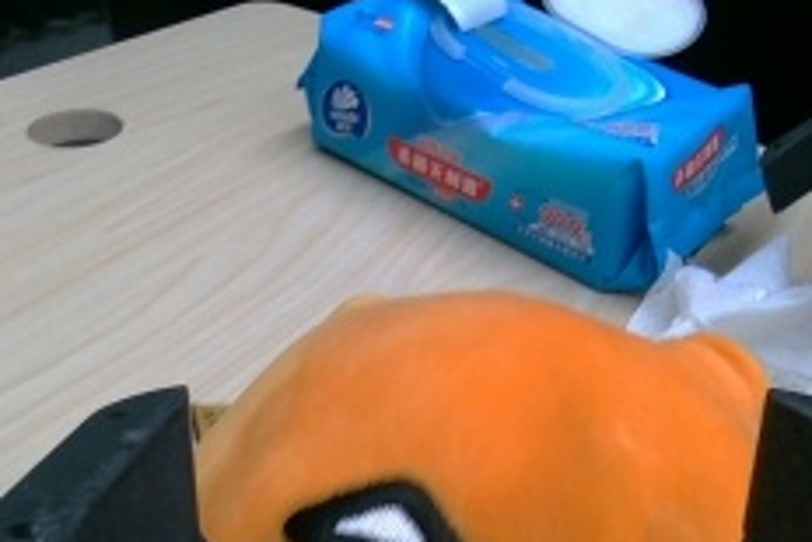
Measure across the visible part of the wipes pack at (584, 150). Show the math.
True span ≈ 21.2 cm
Edge pixels: (319, 33), (729, 214)
Span in the image = √((729 − 319)² + (214 − 33)²) = 448 px
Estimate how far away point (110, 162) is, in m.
0.384
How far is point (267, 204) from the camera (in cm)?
36.4
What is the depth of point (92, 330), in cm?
29.0
